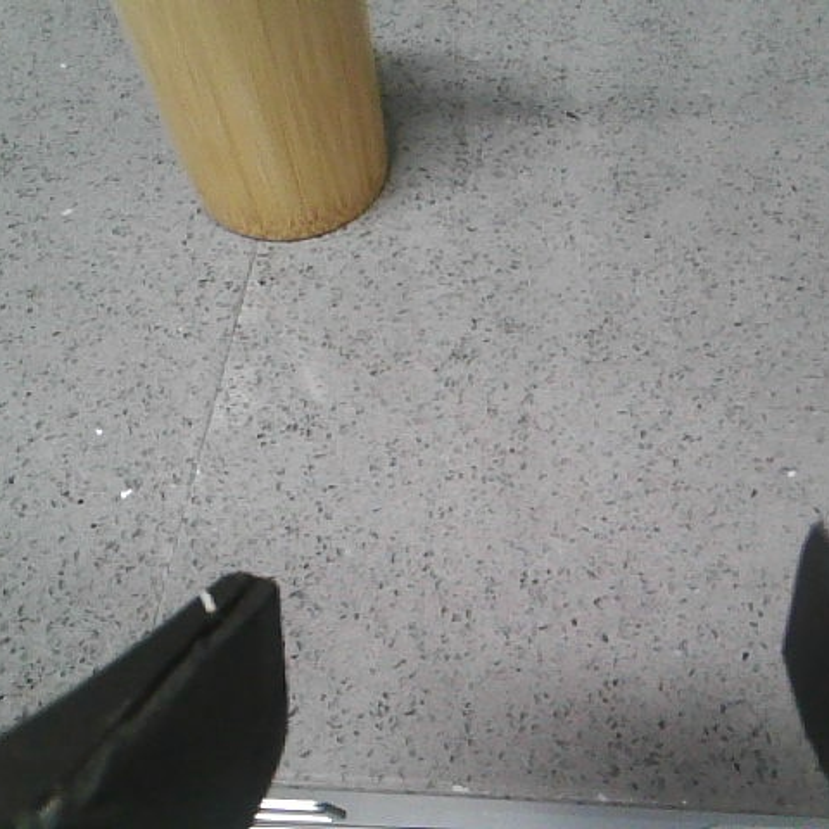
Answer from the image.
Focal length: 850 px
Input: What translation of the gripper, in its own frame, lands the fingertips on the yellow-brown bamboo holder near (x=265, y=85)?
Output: left 0.085 metres / up 0.067 metres / forward 0.196 metres
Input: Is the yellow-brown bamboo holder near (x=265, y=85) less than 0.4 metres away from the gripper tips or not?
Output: yes
